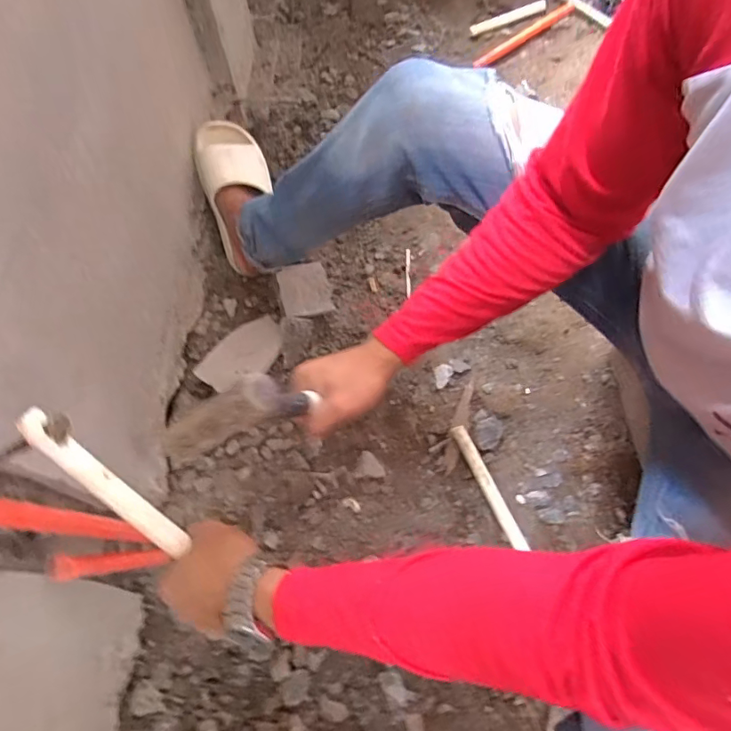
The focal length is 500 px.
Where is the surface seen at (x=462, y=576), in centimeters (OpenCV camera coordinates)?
(6.6, 14.4, 34.0)

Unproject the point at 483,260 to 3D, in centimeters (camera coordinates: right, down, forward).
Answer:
(10.4, -9.3, 43.9)

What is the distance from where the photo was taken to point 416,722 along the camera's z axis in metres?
0.635

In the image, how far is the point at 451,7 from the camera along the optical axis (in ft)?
4.199

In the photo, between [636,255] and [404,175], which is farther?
[404,175]

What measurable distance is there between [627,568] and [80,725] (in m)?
0.583

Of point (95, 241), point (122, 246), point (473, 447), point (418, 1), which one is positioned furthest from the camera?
point (418, 1)

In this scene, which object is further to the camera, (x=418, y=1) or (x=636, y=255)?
(x=418, y=1)

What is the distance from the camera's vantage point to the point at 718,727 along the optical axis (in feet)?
0.760

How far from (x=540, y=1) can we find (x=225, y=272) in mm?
1025

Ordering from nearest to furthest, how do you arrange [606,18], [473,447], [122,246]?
[122,246], [473,447], [606,18]

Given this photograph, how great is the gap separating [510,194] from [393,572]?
1.088ft

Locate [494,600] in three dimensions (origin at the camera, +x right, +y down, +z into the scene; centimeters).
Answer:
(8.3, 15.0, 31.7)

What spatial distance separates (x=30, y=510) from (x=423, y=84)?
53.3cm

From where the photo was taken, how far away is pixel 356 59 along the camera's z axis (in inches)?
47.51

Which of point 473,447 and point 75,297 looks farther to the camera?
point 473,447

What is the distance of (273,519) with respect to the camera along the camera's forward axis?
745 millimetres

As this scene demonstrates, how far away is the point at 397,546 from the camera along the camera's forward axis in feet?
2.351

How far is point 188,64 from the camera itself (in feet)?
3.082

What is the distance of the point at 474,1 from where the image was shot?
127.2 cm

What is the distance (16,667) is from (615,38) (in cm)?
67.3

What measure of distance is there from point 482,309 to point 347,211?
0.269 metres

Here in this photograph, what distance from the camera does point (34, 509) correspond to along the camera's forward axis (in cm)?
42.2
